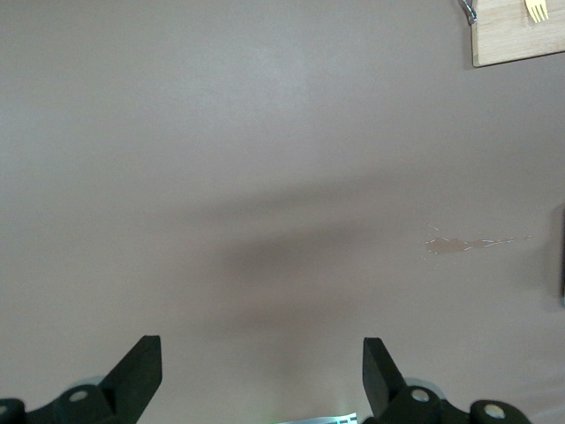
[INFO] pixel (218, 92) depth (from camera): 20 inches
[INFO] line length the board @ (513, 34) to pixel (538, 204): 11 inches
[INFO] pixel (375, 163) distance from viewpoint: 21 inches
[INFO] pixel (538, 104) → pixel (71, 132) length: 28 inches
